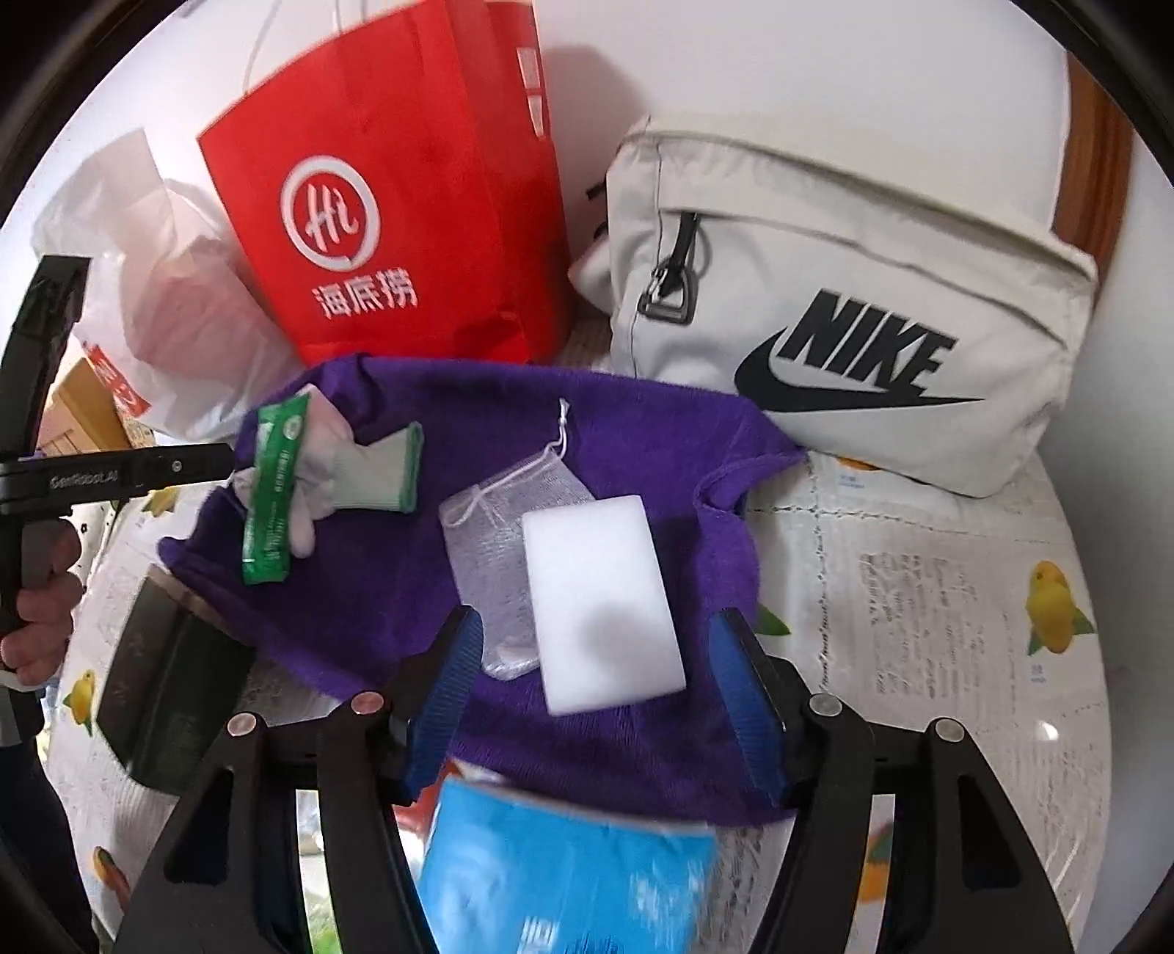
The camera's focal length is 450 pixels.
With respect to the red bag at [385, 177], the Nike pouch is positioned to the right in the frame.
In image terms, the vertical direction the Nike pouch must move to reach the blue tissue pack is down.
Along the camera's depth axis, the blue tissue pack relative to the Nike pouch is closer.
